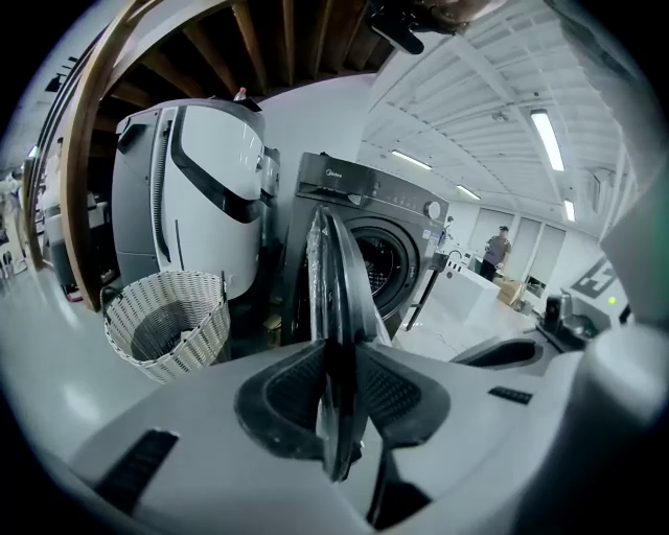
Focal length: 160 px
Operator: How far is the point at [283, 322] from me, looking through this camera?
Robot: ~23.9 inches
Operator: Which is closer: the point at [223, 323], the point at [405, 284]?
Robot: the point at [223, 323]
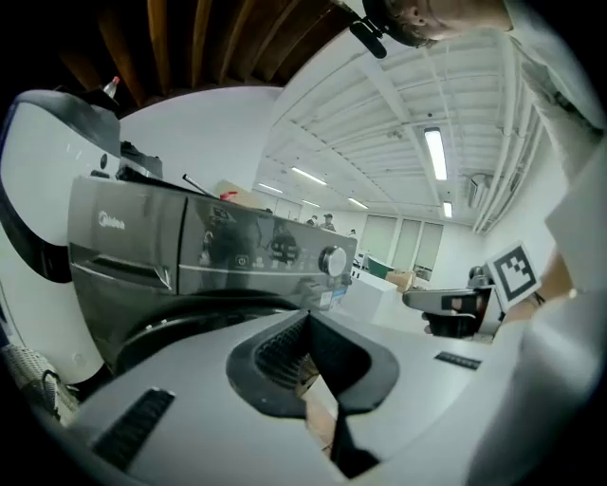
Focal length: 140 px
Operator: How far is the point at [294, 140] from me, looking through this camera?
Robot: ~103.1 inches
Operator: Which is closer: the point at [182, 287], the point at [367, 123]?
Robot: the point at [182, 287]
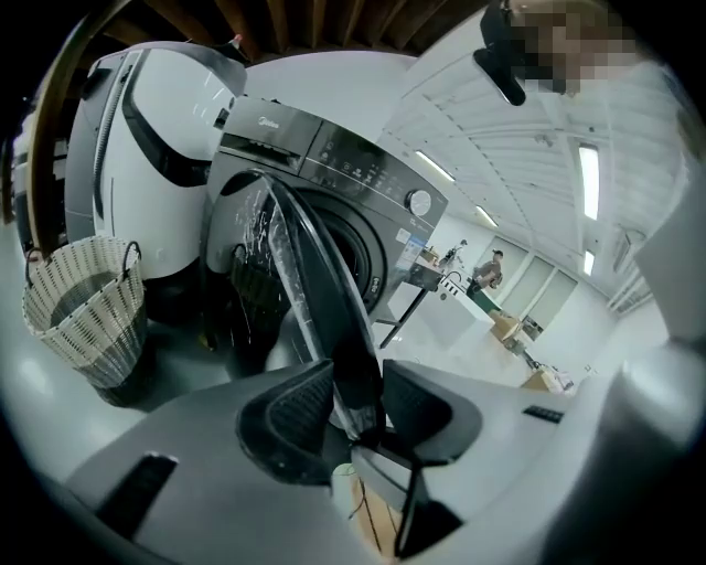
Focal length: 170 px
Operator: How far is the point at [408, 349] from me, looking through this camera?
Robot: ~65.0 inches
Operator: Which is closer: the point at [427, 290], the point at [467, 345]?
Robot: the point at [427, 290]
